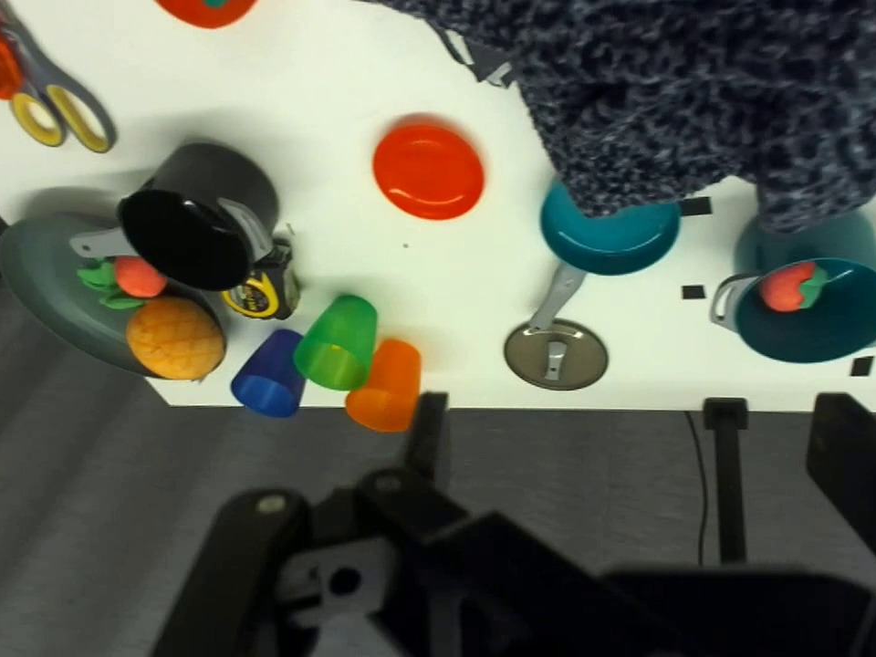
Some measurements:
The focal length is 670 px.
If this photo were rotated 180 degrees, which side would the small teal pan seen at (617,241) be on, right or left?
left
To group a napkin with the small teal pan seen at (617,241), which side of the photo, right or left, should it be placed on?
right
